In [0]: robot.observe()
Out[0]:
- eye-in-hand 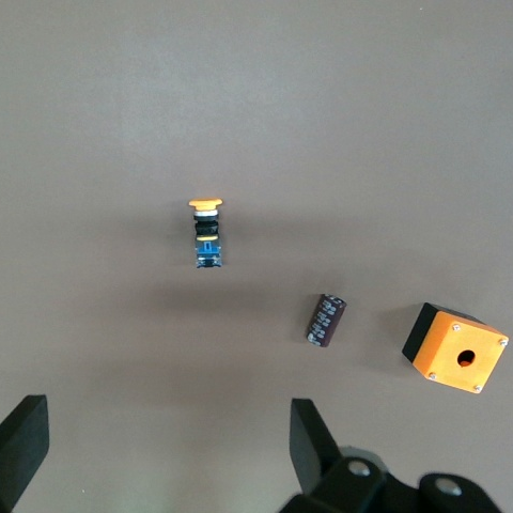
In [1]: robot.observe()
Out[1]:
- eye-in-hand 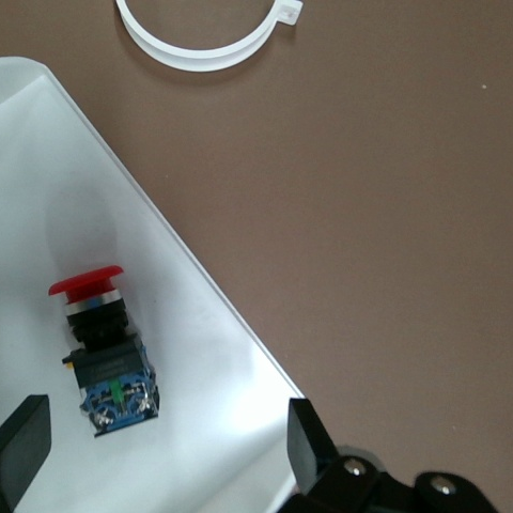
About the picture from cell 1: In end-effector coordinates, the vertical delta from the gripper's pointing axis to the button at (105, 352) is 1.0 cm up.
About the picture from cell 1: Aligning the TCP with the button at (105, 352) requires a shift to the left.
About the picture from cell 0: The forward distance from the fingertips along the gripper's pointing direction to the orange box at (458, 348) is 30.3 cm.
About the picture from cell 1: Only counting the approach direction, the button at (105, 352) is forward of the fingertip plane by 3.8 cm.
